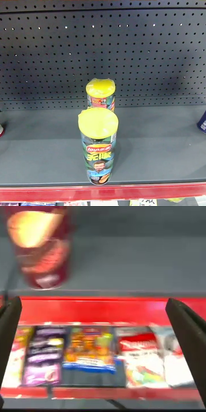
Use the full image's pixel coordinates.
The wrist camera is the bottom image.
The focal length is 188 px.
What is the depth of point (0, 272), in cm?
27.5
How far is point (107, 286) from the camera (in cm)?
24.9
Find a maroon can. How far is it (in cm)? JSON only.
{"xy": [39, 245], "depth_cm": 20.0}
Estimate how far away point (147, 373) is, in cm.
57.5
